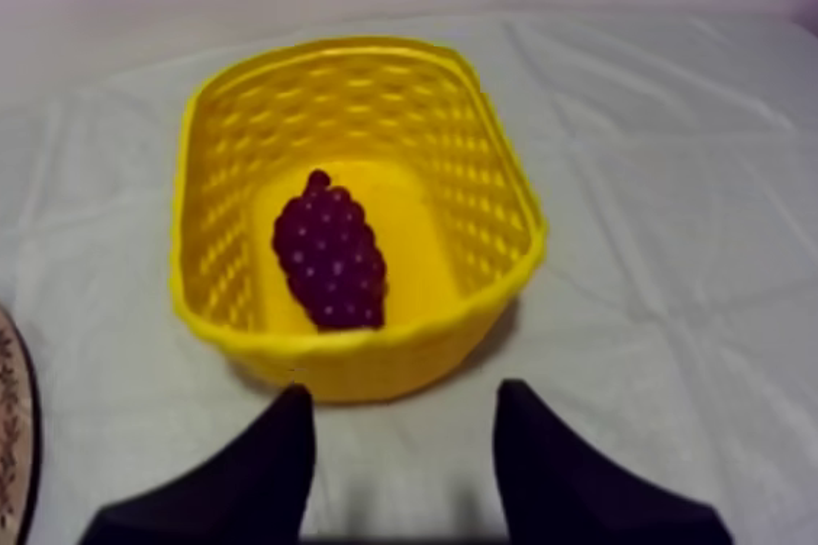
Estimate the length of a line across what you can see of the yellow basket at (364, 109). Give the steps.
True size ≈ 18.1 cm
Edge pixels: (173, 219), (543, 219)
Apparent size = 543 − 173 = 370 px
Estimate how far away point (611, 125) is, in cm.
45.9
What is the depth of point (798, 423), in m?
0.32
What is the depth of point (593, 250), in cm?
38.7
